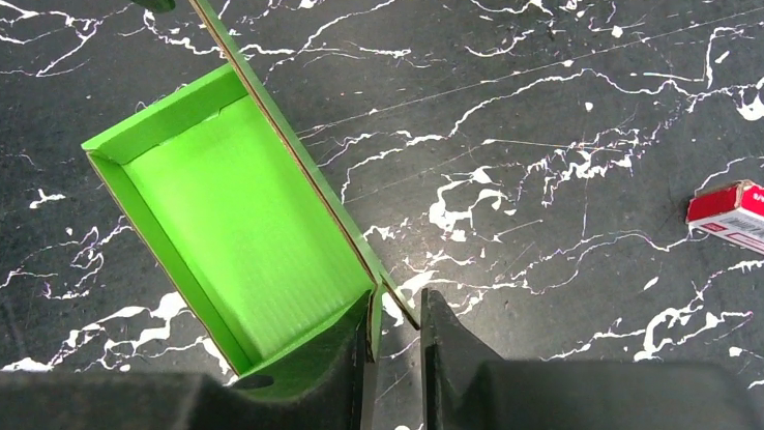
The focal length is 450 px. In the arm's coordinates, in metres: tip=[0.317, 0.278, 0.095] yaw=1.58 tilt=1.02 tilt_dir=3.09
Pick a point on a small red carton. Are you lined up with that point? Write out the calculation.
Small red carton: at (739, 210)
Where the gripper would land if lowered vertically: (391, 303)
Gap right in the picture ~ 0.162 m
Gap up in the picture ~ 0.041 m
Picture right, in the arm's axes = (cos(yaw), sin(yaw)) = (cos(1.58), sin(1.58)) = (-0.009, 1.000)
Picture up, in the arm's axes = (-sin(yaw), cos(yaw)) = (-1.000, -0.009)
Move = gap right * picture right + gap up * picture up = 0.162 * (-0.009, 1.000) + 0.041 * (-1.000, -0.009) = (-0.042, 0.162) m
Target = tip + move = (0.317, 0.278) + (-0.042, 0.162) = (0.275, 0.440) m
Distance to move = sqrt((-0.042)**2 + 0.162**2) = 0.167 m
Lined up (within 0.02 m)? 0.167 >= 0.02, so no
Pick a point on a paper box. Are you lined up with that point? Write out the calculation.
Paper box: at (215, 181)
Where the gripper would land if lowered vertically: (391, 303)
Gap right in the picture ~ -0.086 m
Gap up in the picture ~ 0.059 m
Picture right, in the arm's axes = (cos(yaw), sin(yaw)) = (cos(1.58), sin(1.58)) = (-0.009, 1.000)
Picture up, in the arm's axes = (-sin(yaw), cos(yaw)) = (-1.000, -0.009)
Move = gap right * picture right + gap up * picture up = -0.086 * (-0.009, 1.000) + 0.059 * (-1.000, -0.009) = (-0.058, -0.087) m
Target = tip + move = (0.317, 0.278) + (-0.058, -0.087) = (0.259, 0.191) m
Distance to move = sqrt((-0.058)**2 + (-0.087)**2) = 0.105 m
Lined up (within 0.02 m)? 0.105 >= 0.02, so no
